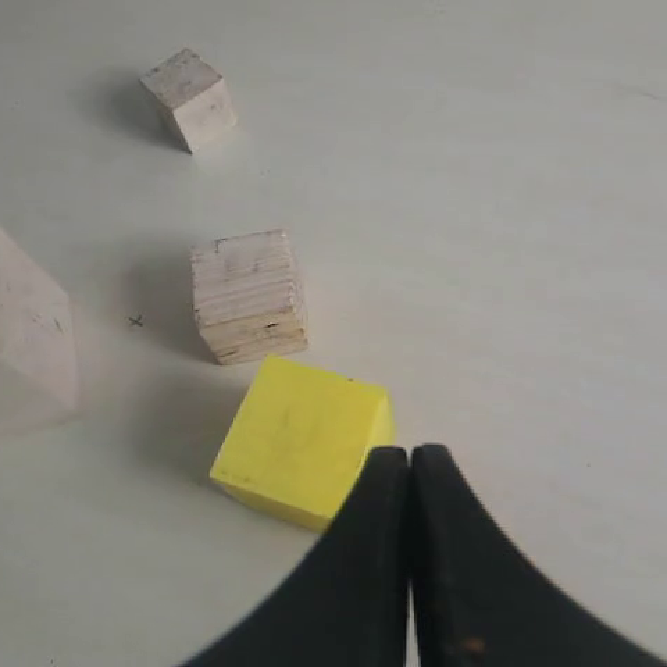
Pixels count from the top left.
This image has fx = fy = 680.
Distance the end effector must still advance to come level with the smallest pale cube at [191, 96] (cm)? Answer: 33.6
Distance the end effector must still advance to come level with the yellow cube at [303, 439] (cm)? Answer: 15.6
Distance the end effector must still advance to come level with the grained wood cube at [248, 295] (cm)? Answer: 22.3
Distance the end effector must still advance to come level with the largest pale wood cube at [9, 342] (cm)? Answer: 18.6
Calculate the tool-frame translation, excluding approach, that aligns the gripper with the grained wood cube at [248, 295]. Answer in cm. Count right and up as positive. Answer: -7.5, -4.1
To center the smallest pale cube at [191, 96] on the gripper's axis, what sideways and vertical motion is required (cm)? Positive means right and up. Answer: -12.5, 4.6
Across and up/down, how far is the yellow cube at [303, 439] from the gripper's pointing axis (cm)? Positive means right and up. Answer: -4.2, -8.4
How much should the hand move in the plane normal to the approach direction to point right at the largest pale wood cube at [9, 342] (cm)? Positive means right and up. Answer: -17.5, -5.0
